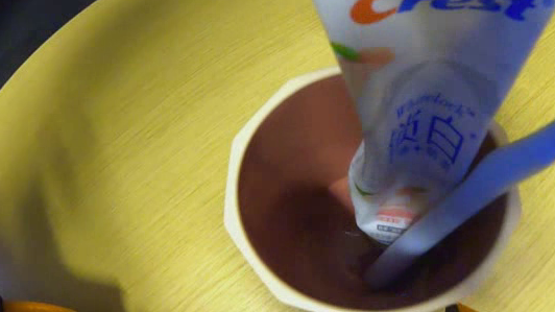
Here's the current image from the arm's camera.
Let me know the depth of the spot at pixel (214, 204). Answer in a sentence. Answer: Along the camera's viewing axis, the spot at pixel (214, 204) is 8.2 inches out.
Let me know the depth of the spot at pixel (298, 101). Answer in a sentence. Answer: Along the camera's viewing axis, the spot at pixel (298, 101) is 4.4 inches out.
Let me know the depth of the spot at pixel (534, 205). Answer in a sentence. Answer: Along the camera's viewing axis, the spot at pixel (534, 205) is 5.7 inches out.
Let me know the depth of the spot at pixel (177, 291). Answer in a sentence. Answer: Along the camera's viewing axis, the spot at pixel (177, 291) is 7.5 inches out.
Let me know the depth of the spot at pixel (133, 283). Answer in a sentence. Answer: Along the camera's viewing axis, the spot at pixel (133, 283) is 8.0 inches out.
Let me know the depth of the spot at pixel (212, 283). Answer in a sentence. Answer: Along the camera's viewing axis, the spot at pixel (212, 283) is 7.4 inches out.
